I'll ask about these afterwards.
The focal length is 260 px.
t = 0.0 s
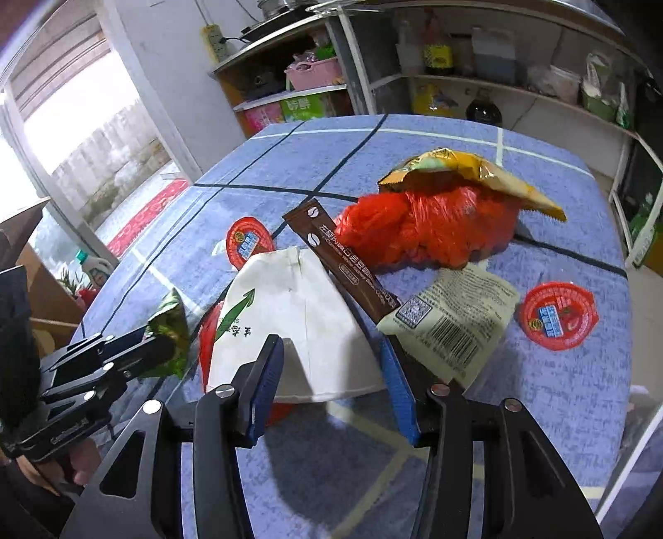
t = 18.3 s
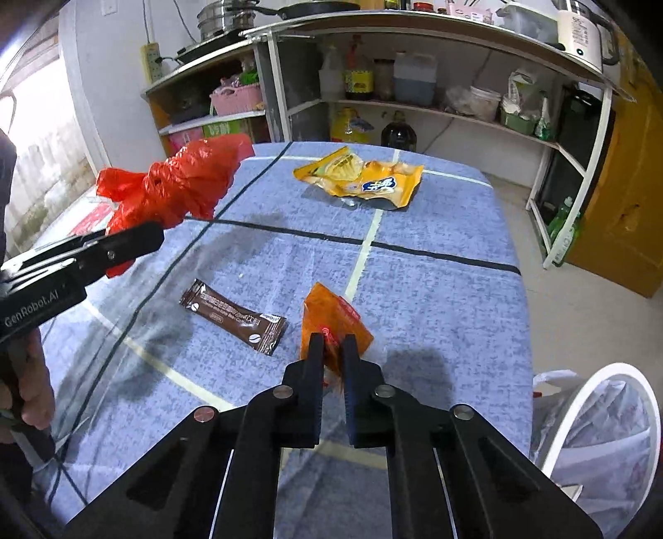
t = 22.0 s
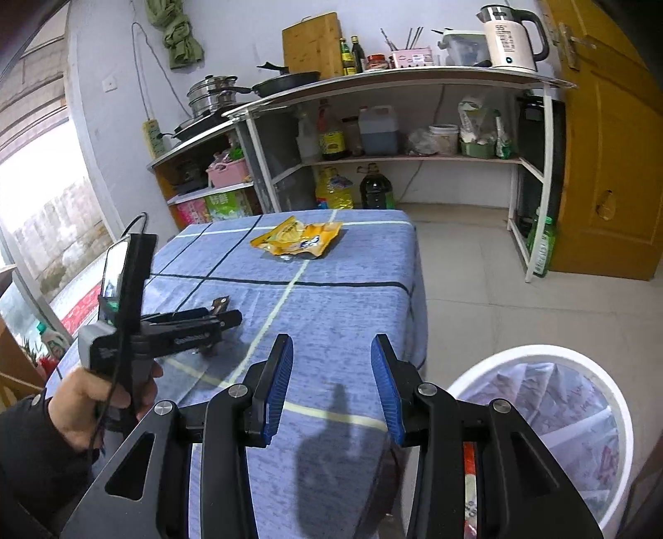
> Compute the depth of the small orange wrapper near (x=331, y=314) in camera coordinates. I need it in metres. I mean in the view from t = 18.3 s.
Roughly 0.131m.
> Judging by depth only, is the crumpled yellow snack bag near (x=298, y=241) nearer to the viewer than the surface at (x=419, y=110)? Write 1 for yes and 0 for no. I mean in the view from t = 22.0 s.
1
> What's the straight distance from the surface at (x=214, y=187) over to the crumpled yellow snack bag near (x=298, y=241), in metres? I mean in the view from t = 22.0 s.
Approximately 0.881m.
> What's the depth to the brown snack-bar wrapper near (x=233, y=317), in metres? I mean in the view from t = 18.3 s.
The brown snack-bar wrapper near (x=233, y=317) sits about 0.165m away.
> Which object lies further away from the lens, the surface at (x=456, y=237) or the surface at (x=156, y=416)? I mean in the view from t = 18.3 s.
The surface at (x=456, y=237) sits farther back.
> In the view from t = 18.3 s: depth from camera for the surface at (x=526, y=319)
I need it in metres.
The surface at (x=526, y=319) sits about 0.146m away.
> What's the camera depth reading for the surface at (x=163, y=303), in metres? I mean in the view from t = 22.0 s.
Roughly 0.352m.
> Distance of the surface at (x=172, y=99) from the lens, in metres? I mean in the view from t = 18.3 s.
Its depth is about 0.809m.
